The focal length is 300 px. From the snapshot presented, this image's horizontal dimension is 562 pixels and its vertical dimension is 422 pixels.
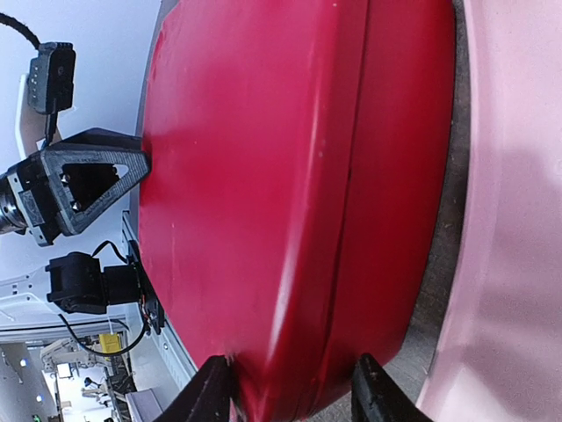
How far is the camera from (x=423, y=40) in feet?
0.24

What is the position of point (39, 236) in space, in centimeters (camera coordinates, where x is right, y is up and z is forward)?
(-17.6, -1.9, 16.3)

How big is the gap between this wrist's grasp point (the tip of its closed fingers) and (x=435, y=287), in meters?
0.06

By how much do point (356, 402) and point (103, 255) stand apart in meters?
0.69

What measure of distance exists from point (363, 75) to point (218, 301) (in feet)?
0.26

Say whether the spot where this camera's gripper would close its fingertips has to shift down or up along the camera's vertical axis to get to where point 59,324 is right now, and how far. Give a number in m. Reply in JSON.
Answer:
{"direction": "down", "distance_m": 0.224}

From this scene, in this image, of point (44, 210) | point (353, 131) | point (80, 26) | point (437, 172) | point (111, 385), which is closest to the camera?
point (353, 131)

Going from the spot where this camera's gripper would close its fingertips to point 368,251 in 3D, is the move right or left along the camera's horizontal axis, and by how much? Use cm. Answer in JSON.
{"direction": "right", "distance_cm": 2.0}

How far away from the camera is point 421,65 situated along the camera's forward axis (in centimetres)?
7.4

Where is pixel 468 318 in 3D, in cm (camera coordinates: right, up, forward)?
(6.7, -4.0, 9.0)

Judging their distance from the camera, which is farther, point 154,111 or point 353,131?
point 154,111

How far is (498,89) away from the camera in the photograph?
0.08m

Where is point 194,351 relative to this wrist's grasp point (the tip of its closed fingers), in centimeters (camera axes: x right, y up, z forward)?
(-4.2, -0.9, 2.7)

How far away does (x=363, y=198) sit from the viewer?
0.07 meters

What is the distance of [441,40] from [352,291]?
0.09 metres

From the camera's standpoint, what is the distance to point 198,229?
0.11 metres

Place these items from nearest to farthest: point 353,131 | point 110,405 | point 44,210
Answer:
1. point 353,131
2. point 44,210
3. point 110,405

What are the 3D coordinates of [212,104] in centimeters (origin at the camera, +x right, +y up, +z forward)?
(-2.6, 3.8, 10.0)

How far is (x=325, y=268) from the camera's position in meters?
0.07

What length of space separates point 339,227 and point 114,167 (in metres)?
0.20

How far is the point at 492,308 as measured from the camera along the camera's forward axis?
0.08 metres

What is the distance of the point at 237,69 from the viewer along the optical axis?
0.09 metres

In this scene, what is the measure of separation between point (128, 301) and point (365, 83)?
0.47m

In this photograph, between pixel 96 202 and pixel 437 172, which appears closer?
pixel 437 172

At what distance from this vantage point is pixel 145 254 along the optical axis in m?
0.20

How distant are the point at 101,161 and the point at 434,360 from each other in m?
0.21

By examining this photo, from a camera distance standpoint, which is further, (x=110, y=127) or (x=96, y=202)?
(x=110, y=127)
